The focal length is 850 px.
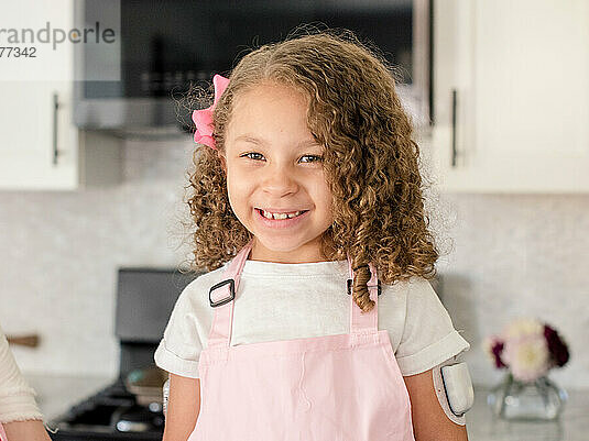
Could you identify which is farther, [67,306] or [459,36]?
[67,306]

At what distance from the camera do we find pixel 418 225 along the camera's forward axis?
3.58 feet

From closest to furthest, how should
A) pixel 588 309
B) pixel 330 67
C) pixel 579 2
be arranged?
pixel 330 67, pixel 579 2, pixel 588 309

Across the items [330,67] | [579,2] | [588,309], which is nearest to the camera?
[330,67]

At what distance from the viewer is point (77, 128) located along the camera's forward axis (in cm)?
178

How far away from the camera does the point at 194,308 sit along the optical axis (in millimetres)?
1103

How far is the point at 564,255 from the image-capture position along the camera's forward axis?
2.01 metres

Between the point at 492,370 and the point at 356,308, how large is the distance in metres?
1.11

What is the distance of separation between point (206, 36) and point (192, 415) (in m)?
0.87

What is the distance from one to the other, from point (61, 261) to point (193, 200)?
1.10m

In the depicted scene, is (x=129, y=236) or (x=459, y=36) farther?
(x=129, y=236)

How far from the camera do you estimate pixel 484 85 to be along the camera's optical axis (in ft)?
5.54

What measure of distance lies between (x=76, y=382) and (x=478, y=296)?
40.2 inches

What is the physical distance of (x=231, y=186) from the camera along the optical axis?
1.04 metres

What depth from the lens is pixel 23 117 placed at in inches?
70.3

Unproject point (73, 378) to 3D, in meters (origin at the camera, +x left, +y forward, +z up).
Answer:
(0.57, 2.16, -0.41)

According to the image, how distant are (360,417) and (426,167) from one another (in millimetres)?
405

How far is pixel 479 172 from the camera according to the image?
1707 millimetres

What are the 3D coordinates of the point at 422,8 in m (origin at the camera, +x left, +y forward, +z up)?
(-0.25, 1.64, 0.41)

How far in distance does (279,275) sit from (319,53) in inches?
11.1

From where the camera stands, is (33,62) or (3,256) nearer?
(33,62)

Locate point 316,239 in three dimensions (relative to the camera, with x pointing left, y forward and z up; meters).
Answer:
(-0.03, 1.10, -0.02)

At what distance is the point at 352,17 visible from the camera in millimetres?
1645
